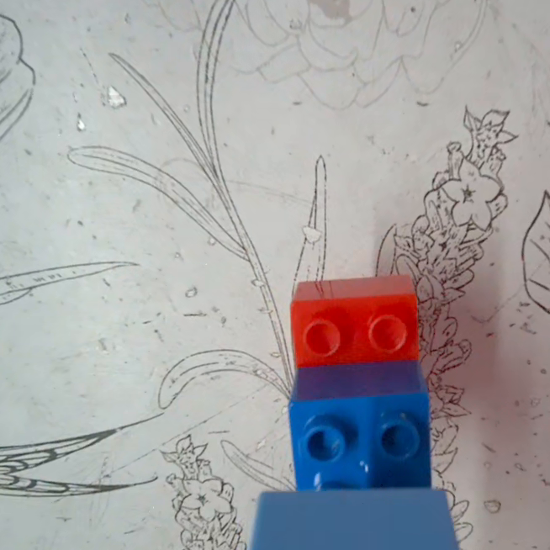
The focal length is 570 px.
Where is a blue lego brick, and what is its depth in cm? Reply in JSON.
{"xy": [358, 409], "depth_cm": 12.8}
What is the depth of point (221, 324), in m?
0.20
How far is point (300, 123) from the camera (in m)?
0.18
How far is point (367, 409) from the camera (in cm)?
12.8
